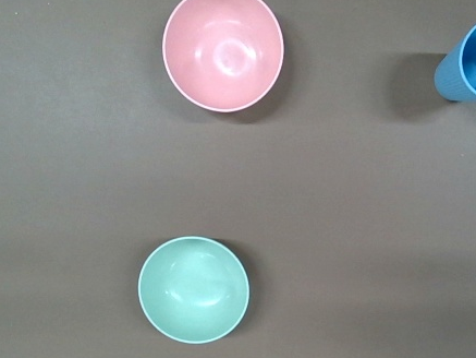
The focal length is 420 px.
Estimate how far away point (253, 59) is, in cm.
50.9
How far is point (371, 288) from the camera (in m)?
0.566
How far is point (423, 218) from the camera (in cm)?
55.2
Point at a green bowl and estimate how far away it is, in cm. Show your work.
Pixel: (193, 282)
Endpoints: (138, 289), (248, 289)
Span in the image = 248 - 138 = 110 px
True span ~ 13.6 cm
Depth = focal length * true span / span in the image = 420 * 13.6 / 110 = 51.9 cm
